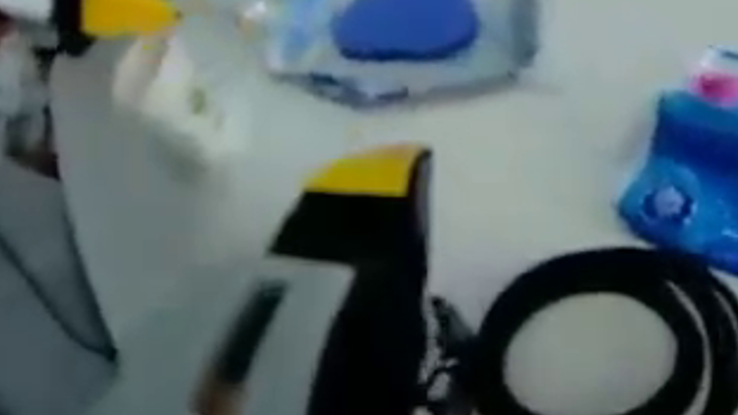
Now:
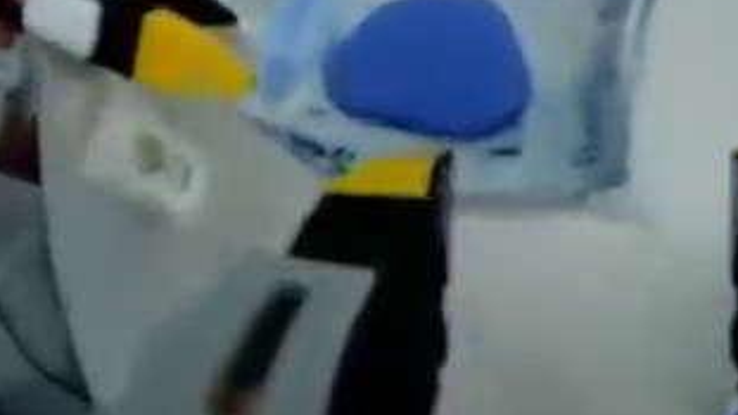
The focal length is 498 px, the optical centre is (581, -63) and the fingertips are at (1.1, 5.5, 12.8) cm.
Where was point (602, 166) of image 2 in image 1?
[527, 57]
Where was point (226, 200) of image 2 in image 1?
[255, 135]
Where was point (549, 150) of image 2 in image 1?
[491, 54]
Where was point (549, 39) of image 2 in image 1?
out of view
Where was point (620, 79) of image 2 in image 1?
[536, 4]
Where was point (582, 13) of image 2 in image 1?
out of view
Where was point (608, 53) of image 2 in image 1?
out of view
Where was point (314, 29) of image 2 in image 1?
[322, 8]
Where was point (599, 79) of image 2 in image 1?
[523, 8]
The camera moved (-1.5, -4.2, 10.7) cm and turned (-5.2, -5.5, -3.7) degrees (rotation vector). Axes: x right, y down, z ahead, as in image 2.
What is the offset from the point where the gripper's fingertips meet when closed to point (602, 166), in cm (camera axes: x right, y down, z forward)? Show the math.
In image 1: (527, 57)
Lens distortion: too large to triangulate
Depth by eye ≈ 15.7 cm
Right of the camera ≈ 0.7 cm
Down from the camera ≈ 7.8 cm
From the fingertips = (right, down, depth) − fingertips = (0.7, 7.8, 15.7) − (1.1, 5.5, 12.8) = (-0.4, 2.3, 2.9) cm
Would the fingertips close on that exact spot? no
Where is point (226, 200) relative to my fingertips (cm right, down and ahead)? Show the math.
In image 1: (255, 135)
Lens distortion: too large to triangulate
Depth by eye ≈ 18.3 cm
Right of the camera ≈ -18.6 cm
Down from the camera ≈ 13.8 cm
From the fingertips = (right, down, depth) − fingertips = (-18.6, 13.8, 18.3) − (1.1, 5.5, 12.8) = (-19.7, 8.3, 5.5) cm
Would the fingertips close on that exact spot? no
